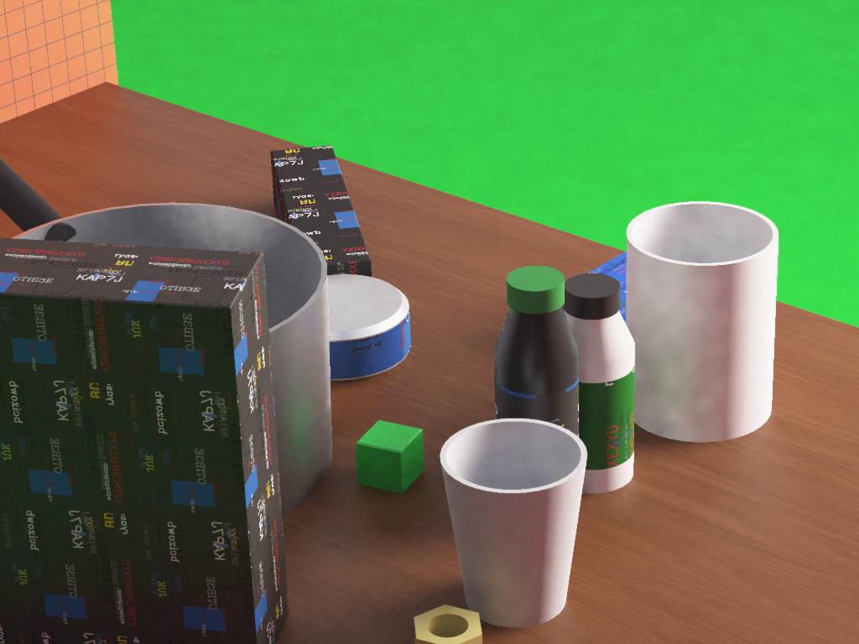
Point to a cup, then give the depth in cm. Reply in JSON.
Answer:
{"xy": [514, 525], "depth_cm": 114.2}

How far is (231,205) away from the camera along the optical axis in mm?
1649

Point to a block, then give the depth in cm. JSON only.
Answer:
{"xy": [389, 456], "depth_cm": 128.8}

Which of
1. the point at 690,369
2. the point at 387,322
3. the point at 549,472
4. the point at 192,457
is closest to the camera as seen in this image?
the point at 192,457

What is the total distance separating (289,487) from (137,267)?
22.6 cm

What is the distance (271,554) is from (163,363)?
131 mm

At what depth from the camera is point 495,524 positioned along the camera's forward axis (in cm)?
114.4

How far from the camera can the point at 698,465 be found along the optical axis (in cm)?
131.4

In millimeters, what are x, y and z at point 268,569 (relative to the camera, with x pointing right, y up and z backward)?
(-78, -121, -1149)

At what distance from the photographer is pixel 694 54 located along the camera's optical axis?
14.141 ft

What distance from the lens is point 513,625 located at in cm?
117.8

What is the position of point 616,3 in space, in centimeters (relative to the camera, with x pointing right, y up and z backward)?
(36.3, 61.7, -456.4)

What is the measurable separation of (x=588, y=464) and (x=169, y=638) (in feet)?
0.87

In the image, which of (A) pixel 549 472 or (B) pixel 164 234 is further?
(B) pixel 164 234

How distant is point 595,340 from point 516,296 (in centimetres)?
6.8

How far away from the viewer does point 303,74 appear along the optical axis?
4.28 m

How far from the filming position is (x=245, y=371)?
1.08 metres

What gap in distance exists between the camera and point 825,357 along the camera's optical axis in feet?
4.67
